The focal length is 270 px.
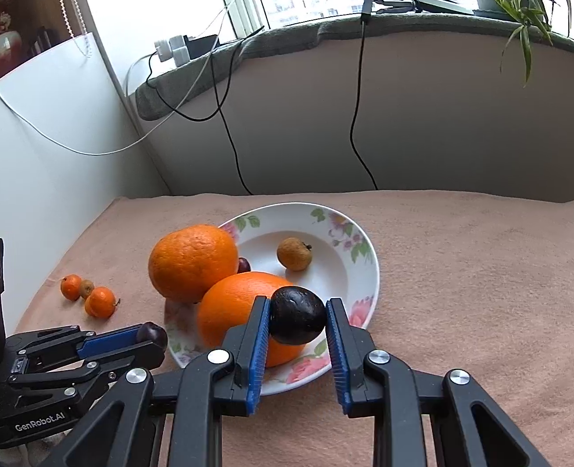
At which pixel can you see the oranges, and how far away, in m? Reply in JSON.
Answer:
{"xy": [240, 311], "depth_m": 0.145}

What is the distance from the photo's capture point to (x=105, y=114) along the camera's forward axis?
1.488ft

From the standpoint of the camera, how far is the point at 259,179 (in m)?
0.507

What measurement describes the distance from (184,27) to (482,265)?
889 mm

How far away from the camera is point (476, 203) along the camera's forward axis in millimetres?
232

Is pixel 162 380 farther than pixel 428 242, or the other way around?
pixel 428 242

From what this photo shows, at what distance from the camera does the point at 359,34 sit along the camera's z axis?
0.279 m

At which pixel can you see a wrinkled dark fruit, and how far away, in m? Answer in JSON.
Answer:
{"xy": [297, 315], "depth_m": 0.110}

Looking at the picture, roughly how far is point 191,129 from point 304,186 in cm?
24.9

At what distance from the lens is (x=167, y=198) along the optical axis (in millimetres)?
422

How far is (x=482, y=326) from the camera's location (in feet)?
0.492

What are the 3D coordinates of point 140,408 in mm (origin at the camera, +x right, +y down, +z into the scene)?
(-39, 46, 53)

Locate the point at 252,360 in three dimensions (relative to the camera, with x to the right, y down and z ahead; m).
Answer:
(-0.011, 0.040, 0.078)

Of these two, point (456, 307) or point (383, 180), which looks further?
point (383, 180)

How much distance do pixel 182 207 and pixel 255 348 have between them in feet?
1.122

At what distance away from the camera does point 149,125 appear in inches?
20.34

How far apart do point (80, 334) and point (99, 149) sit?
472 millimetres

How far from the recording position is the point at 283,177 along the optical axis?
484 millimetres
